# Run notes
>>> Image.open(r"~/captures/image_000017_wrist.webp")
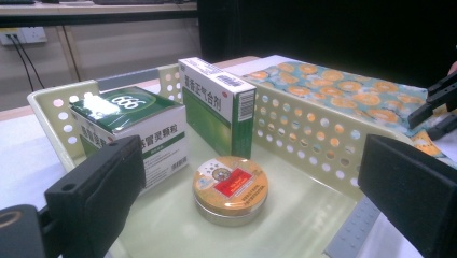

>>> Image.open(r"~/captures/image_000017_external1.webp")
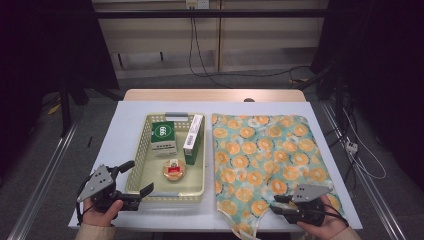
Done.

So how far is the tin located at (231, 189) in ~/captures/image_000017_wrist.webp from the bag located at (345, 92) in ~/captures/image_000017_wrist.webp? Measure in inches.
14.9 inches
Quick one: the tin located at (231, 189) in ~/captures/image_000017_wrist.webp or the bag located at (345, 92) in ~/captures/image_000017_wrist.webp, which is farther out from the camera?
the bag
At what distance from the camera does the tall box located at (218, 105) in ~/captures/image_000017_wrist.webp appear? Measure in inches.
10.1 inches
